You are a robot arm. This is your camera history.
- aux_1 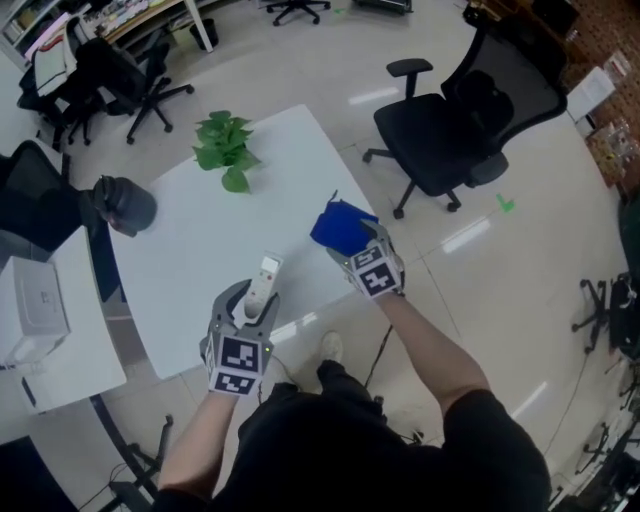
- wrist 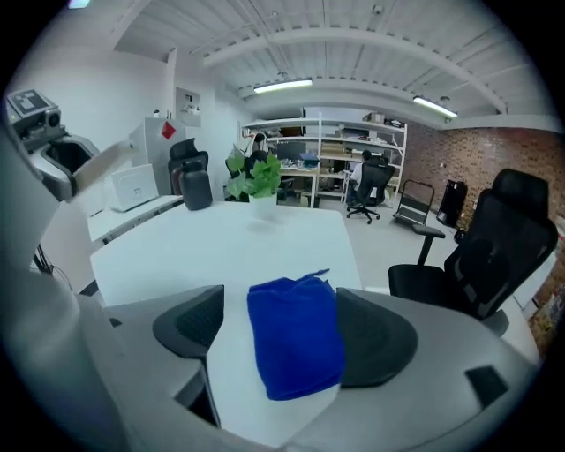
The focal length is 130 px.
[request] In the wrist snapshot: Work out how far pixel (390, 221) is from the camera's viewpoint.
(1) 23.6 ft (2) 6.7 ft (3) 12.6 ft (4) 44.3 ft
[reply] 2
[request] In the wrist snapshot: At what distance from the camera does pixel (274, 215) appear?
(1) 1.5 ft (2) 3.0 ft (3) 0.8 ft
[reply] 1
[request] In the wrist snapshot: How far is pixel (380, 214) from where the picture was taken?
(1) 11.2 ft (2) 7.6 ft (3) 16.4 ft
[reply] 2
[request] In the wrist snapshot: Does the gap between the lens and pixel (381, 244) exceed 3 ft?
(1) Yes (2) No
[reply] 1
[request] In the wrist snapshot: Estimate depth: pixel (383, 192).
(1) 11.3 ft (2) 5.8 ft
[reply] 2
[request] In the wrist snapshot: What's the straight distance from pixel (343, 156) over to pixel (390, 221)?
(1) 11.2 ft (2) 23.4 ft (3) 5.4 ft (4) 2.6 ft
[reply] 3
